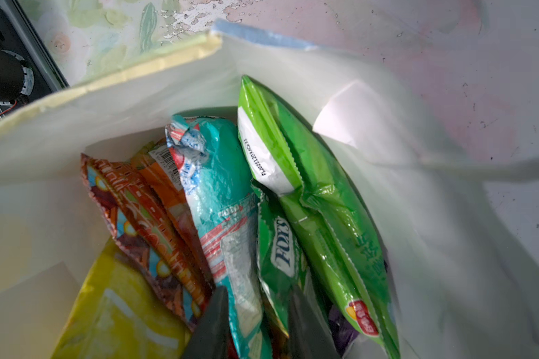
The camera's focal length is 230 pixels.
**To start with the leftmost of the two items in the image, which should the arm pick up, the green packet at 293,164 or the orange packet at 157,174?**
the orange packet

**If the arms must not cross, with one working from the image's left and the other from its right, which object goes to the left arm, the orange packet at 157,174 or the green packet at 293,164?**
the orange packet

